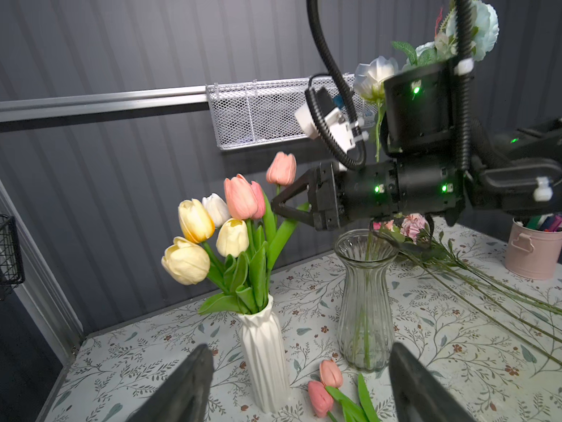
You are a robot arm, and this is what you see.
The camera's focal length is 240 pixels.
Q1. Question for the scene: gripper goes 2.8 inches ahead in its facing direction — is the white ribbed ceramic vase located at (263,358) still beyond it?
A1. yes

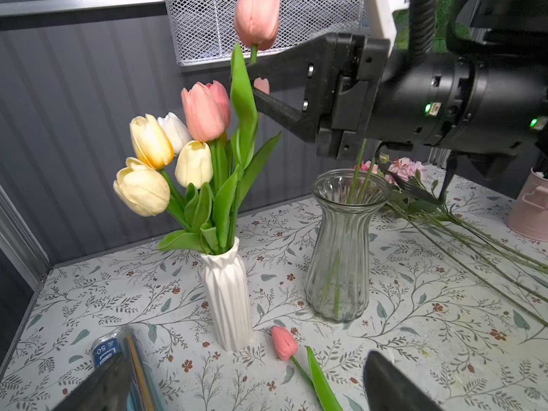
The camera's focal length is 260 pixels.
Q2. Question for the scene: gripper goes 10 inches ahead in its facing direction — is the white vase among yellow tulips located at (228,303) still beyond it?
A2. no

